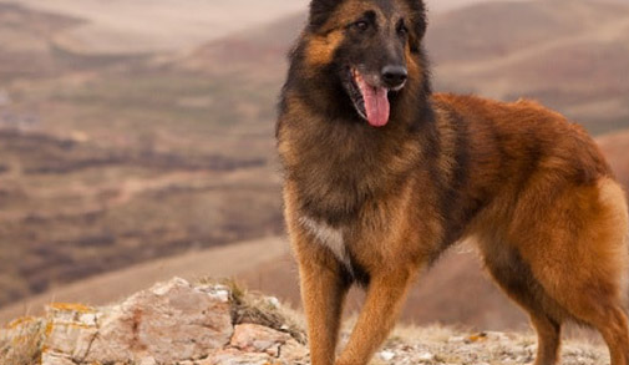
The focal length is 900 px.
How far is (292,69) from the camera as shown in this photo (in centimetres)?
714

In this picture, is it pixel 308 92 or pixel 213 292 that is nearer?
pixel 308 92

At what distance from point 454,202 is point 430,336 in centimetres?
413

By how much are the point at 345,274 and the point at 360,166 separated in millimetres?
941

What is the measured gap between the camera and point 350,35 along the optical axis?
6.75 meters

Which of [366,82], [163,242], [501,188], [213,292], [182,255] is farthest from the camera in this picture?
[163,242]

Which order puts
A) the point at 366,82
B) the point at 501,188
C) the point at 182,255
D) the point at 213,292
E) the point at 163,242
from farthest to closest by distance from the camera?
the point at 163,242 > the point at 182,255 > the point at 213,292 > the point at 501,188 > the point at 366,82

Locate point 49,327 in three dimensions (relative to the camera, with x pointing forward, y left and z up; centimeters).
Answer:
(932, 271, -148)

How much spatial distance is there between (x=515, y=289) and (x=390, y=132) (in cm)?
270

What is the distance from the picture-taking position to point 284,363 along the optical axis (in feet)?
29.2

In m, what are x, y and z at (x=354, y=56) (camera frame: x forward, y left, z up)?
(6.65, -0.29, 0.92)

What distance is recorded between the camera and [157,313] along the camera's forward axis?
9.13 metres

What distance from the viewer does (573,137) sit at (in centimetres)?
814

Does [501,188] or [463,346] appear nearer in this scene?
[501,188]

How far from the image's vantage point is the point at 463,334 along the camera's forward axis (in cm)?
1166

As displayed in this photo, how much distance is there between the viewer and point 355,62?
6642 millimetres

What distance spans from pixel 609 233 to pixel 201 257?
4735 centimetres

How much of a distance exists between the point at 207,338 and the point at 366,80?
377cm

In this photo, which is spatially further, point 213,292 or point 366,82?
point 213,292

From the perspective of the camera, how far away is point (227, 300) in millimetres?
9570

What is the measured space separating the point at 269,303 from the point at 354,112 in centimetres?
371

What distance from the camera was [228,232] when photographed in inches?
3152

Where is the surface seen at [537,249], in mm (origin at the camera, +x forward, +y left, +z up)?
(7983, -1983, -598)
